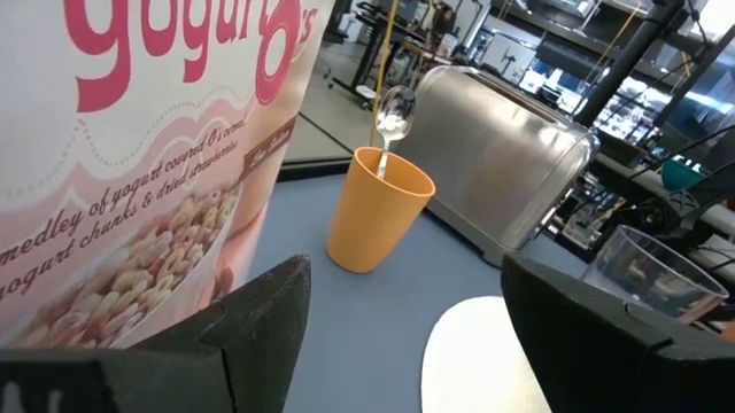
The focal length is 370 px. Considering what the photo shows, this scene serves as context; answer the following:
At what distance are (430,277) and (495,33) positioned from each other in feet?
15.20

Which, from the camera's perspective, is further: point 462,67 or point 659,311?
point 462,67

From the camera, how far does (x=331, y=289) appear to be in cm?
33.0

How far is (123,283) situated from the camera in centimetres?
11.3

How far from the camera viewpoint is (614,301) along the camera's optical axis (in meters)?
0.07

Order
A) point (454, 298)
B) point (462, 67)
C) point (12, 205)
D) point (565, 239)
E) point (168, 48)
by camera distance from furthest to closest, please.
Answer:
point (565, 239) → point (462, 67) → point (454, 298) → point (168, 48) → point (12, 205)

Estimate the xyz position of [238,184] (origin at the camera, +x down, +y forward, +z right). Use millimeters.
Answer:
(-12, 173, -62)

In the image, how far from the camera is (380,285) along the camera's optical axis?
14.42 inches

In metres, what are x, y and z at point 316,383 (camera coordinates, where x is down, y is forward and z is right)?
(0.116, 0.247, -0.036)

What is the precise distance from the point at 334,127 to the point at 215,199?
3405 millimetres

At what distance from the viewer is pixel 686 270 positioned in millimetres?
320

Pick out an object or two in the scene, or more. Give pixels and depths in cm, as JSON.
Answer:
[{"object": "metal spoon", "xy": [392, 115], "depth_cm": 35.7}]

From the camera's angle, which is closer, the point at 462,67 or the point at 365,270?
the point at 365,270

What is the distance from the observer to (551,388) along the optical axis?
0.271 feet

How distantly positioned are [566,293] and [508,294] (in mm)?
25

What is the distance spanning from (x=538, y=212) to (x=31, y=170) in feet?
1.59

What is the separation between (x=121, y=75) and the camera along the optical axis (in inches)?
3.05

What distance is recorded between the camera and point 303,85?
0.21m
